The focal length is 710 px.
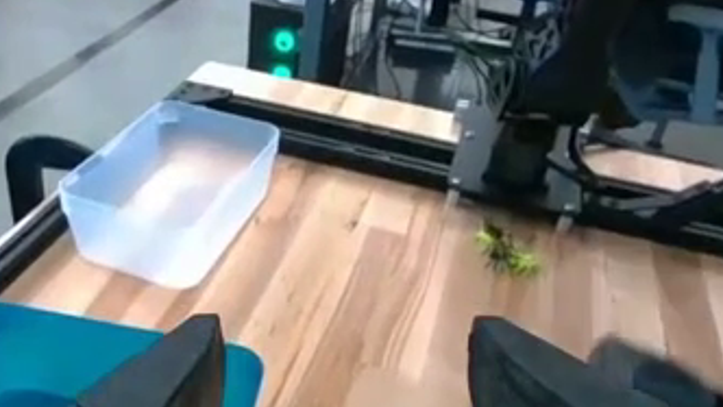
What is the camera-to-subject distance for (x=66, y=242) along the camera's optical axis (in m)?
0.569

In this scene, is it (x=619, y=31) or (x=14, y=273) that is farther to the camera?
(x=619, y=31)

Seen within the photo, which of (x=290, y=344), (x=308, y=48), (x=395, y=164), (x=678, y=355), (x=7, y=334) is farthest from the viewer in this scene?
(x=308, y=48)

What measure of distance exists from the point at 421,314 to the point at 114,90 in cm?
251.3

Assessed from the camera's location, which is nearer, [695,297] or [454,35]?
[695,297]

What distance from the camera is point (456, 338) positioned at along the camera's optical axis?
0.544 meters

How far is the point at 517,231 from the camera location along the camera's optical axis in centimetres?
67.7

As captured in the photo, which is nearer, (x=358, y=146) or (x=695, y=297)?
(x=695, y=297)

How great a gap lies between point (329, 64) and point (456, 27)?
0.891 metres

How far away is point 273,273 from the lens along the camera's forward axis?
0.579 meters

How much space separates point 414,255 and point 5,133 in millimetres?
2228

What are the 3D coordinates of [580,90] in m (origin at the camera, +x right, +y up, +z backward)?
(0.183, 0.095, -0.621)

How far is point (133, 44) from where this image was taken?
3.177 m

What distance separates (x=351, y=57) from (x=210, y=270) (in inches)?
83.74

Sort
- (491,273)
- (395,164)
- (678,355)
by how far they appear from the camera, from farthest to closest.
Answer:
(395,164)
(491,273)
(678,355)

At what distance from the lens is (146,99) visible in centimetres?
273.8

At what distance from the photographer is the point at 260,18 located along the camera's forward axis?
224.8cm

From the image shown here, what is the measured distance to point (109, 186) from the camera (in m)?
0.598

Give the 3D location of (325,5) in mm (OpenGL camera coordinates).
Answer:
(-97, 513, -1851)

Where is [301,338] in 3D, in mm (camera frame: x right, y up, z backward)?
(-45, -100, -520)

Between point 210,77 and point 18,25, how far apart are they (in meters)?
2.850

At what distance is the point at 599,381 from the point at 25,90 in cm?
297.7

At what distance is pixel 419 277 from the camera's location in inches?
23.64
